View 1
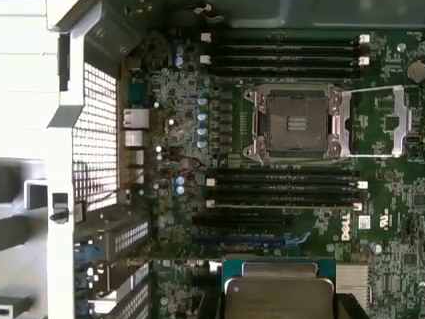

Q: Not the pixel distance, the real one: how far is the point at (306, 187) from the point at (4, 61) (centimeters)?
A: 33.9 centimetres
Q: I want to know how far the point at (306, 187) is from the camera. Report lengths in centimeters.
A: 37.8 centimetres
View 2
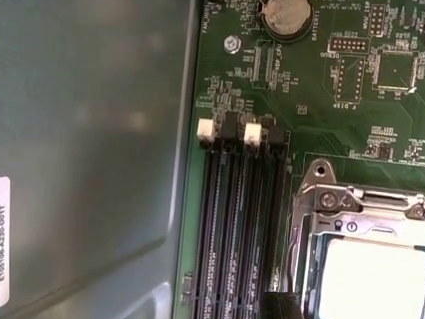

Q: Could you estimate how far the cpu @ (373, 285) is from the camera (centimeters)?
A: 16.0 centimetres
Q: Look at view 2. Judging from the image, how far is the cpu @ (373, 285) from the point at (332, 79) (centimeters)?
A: 9.1 centimetres
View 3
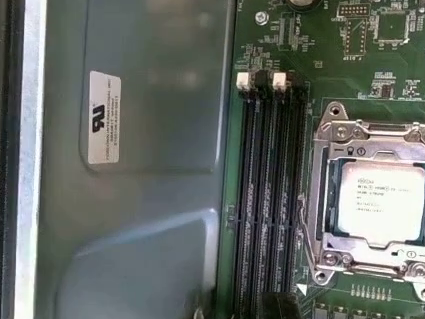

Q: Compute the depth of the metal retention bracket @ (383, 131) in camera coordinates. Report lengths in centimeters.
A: 20.0 centimetres
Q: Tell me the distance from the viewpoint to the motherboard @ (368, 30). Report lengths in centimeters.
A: 20.9 centimetres
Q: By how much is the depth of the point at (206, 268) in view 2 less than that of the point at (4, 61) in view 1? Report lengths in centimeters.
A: 25.0 centimetres
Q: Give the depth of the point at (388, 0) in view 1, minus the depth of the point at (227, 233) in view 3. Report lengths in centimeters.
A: 7.0 centimetres
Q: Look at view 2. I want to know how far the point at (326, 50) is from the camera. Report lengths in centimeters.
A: 17.2 centimetres
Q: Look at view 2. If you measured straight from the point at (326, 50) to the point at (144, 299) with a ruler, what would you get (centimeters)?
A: 13.5 centimetres
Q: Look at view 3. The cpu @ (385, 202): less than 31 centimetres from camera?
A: Yes
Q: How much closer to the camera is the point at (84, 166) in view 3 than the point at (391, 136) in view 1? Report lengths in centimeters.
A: 24.1 centimetres
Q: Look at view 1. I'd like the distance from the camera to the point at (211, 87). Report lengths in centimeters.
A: 39.4 centimetres
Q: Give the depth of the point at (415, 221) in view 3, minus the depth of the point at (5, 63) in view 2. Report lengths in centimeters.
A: 10.8 centimetres
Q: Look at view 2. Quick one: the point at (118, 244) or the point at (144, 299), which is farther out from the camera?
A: The point at (144, 299)
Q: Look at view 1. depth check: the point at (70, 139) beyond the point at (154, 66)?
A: No
